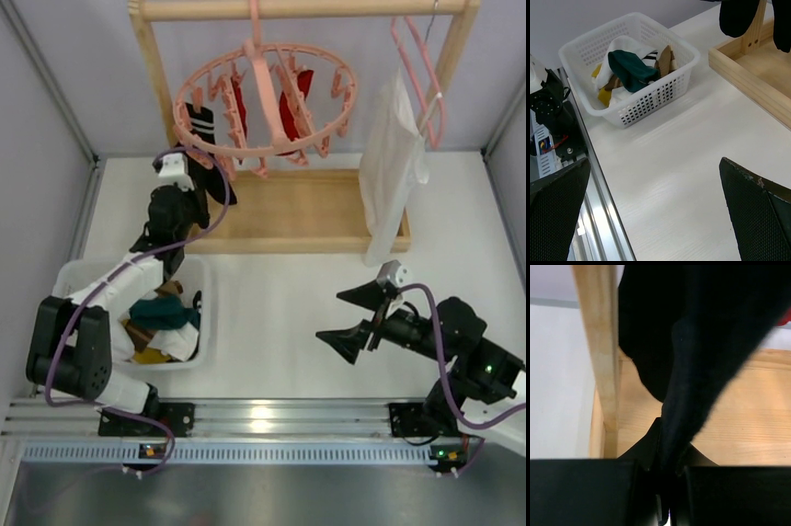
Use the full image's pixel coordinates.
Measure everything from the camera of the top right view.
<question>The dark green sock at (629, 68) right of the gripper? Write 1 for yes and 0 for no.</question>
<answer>0</answer>
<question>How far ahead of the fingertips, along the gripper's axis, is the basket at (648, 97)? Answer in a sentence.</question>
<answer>The forward distance from the fingertips along the gripper's axis to the basket at (648, 97) is 26.2 centimetres.</answer>
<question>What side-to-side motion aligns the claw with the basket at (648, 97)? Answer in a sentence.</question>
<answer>For the fingers to line up with the basket at (648, 97), the hand should shift 1.8 centimetres to the left.</answer>
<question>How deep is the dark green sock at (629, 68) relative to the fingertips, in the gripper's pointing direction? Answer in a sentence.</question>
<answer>Depth-wise, along the approach, the dark green sock at (629, 68) lies in front of the fingers by 33.7 centimetres.</answer>
